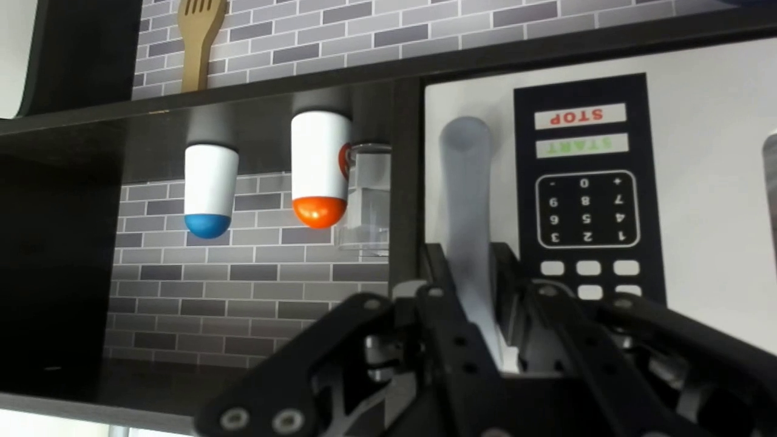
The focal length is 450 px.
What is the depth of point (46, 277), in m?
0.36
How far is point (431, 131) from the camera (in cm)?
19.5
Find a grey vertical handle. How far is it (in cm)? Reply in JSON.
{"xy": [466, 176], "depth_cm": 16.9}
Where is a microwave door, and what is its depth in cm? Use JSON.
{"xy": [710, 158], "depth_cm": 16.7}
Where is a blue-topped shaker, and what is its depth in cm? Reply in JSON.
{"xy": [210, 182], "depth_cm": 29.7}
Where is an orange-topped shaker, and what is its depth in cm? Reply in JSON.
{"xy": [319, 158], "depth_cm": 23.9}
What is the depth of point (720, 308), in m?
0.16
